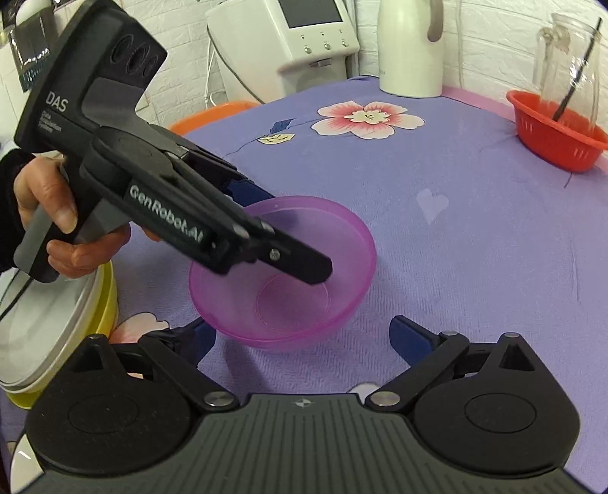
<question>What's the distance from my viewpoint to the point at (247, 253)?
1. 54 millimetres 2. 116 millimetres</question>
<answer>2. 116 millimetres</answer>
<question>What's the distance from my viewpoint to the point at (251, 305)?
1. 158 millimetres 2. 259 millimetres</question>
<answer>1. 158 millimetres</answer>
<question>What's the distance from my viewpoint to the point at (86, 100)?
1. 91 millimetres 2. 186 millimetres</question>
<answer>1. 91 millimetres</answer>
<question>What's the distance from my viewpoint to the point at (300, 287)?
1. 308 millimetres 2. 568 millimetres 3. 167 millimetres</question>
<answer>3. 167 millimetres</answer>
<question>What's the distance from my viewpoint to the point at (376, 335)?
1. 92 millimetres 2. 33 millimetres 3. 156 millimetres 4. 55 millimetres</question>
<answer>3. 156 millimetres</answer>
